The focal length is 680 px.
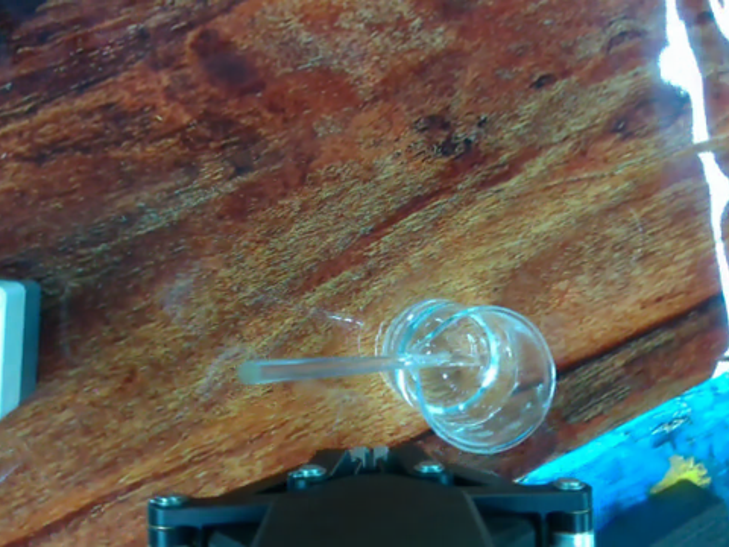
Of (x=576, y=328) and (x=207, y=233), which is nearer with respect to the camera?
(x=207, y=233)

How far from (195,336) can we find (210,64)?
184 mm

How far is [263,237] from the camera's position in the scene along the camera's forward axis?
0.479 m

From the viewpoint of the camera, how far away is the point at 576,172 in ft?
1.726

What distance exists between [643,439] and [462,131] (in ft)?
0.936

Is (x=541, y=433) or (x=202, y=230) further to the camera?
(x=541, y=433)

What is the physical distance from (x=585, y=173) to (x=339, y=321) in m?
0.221

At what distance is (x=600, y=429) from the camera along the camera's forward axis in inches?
21.25

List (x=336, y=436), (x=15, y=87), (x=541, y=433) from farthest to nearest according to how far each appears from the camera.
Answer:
(x=541, y=433) > (x=336, y=436) > (x=15, y=87)

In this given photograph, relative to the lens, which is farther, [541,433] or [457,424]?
[541,433]

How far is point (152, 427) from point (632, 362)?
367 millimetres

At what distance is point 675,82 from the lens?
0.540 m

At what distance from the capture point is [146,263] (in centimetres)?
46.4

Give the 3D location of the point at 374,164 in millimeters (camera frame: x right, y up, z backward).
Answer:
(7, 78, -493)

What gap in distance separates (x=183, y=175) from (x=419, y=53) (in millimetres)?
189

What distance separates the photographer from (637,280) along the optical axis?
0.541 metres

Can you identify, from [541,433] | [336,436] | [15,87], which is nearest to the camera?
[15,87]

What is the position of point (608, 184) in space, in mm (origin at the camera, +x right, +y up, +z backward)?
(189, 69, -532)

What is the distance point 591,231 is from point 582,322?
0.233 feet

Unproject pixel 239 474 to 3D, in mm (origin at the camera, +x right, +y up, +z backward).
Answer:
(-88, -141, -482)

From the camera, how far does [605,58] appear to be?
52.7 centimetres

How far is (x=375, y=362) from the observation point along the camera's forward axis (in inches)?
19.38

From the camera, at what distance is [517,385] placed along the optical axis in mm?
501
